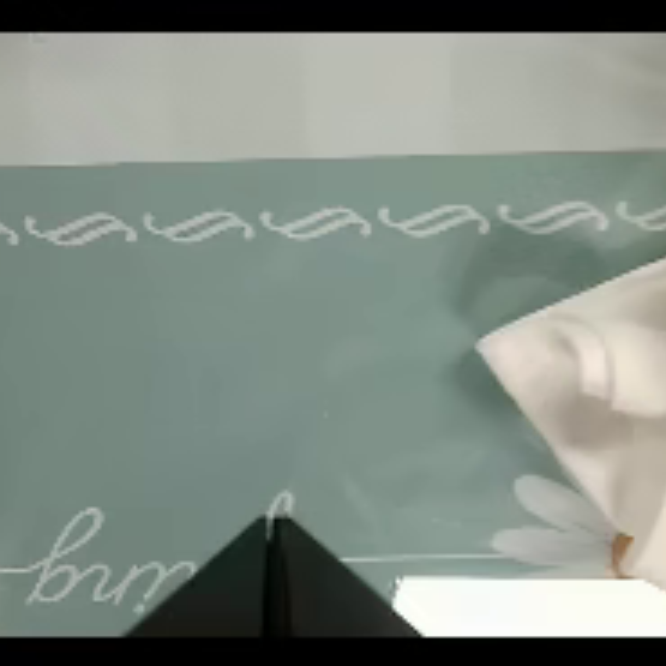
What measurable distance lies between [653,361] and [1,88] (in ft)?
0.715

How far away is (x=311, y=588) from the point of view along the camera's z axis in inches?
5.84

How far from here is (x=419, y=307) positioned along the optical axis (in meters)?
0.277

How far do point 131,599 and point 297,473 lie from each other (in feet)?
0.264

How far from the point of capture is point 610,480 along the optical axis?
286 millimetres

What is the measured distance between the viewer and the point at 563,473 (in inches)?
11.79

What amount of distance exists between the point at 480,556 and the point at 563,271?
4.25 inches

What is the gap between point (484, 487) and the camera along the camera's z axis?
0.298 meters

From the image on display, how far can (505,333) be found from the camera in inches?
10.81

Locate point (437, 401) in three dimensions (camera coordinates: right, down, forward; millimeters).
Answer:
(36, 24, 287)

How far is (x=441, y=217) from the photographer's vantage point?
26.9 cm

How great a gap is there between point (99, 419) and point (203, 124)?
0.105 meters

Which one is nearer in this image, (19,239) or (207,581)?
(207,581)

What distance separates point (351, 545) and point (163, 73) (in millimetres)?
174

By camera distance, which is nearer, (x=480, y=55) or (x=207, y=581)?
(x=207, y=581)

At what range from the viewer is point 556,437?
28.3cm

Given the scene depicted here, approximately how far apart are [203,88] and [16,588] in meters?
0.191

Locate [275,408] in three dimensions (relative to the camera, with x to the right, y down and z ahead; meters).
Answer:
(-0.020, 0.026, 0.282)

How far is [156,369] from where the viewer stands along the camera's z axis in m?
0.274

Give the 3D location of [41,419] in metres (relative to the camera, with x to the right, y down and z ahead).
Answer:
(-0.100, 0.030, 0.275)
